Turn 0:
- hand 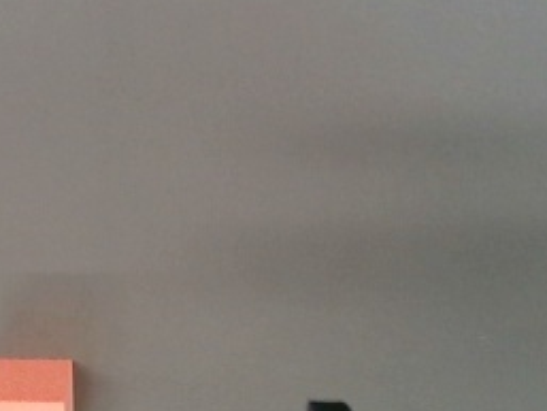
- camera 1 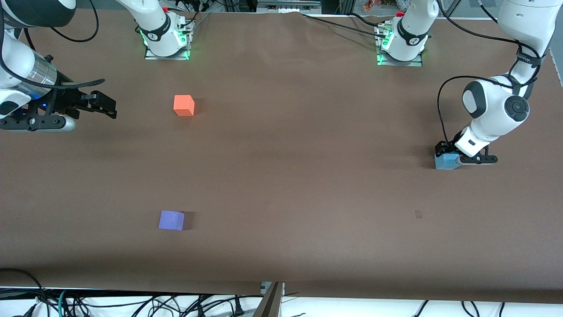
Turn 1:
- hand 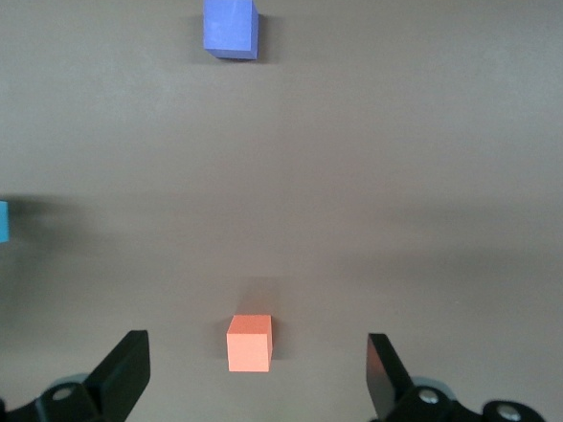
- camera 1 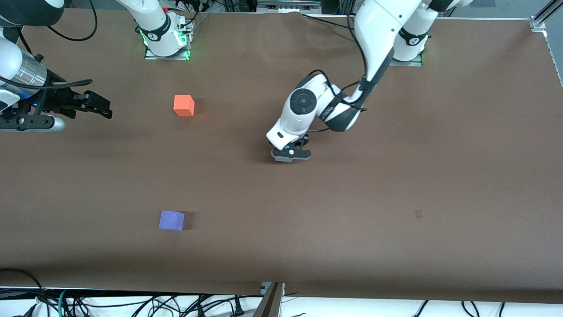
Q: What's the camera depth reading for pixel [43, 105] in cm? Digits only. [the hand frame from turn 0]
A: 53.0
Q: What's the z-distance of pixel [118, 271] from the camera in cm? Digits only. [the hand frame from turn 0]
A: 57.5
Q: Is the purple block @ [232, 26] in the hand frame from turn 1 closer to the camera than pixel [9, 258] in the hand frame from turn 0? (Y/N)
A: Y.
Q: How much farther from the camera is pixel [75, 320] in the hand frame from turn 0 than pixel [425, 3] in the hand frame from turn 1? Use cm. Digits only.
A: 9.7
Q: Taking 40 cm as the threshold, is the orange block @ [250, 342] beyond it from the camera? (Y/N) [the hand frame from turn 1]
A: Y.
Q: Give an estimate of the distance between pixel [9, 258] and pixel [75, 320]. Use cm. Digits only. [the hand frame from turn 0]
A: 6.5
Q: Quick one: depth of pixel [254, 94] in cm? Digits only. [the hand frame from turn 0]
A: 55.2
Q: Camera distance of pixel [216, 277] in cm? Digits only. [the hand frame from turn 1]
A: 59.0
